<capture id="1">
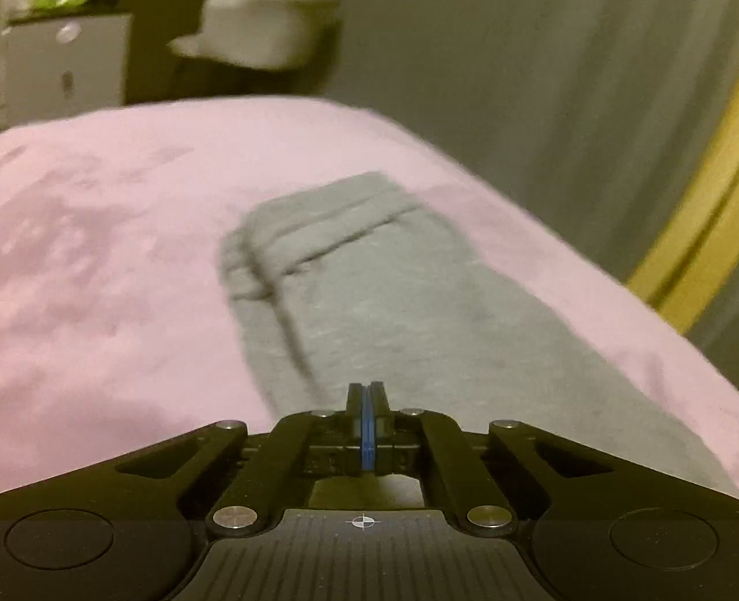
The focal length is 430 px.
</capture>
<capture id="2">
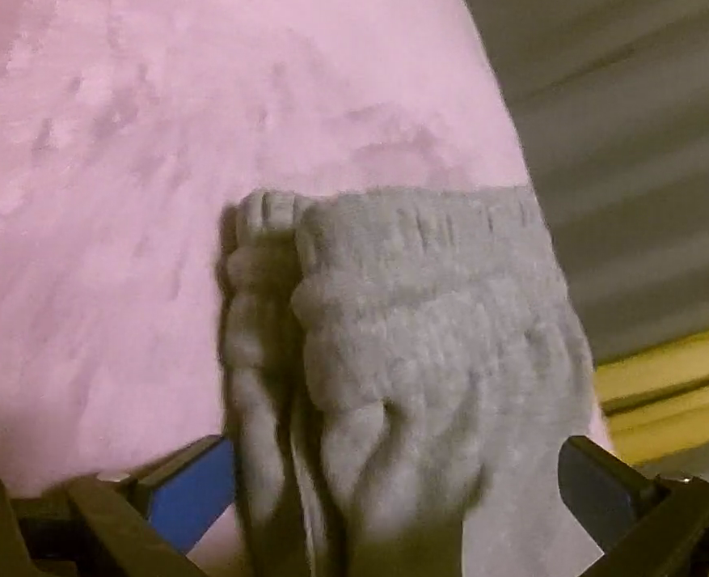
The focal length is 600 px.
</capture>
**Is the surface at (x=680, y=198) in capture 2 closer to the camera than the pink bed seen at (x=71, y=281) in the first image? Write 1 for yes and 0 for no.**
0

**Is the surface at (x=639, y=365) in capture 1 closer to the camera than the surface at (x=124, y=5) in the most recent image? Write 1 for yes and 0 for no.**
0

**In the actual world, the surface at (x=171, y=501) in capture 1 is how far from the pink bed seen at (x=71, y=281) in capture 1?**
Around 21.7 centimetres.

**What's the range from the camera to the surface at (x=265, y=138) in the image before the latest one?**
Around 42.6 centimetres.

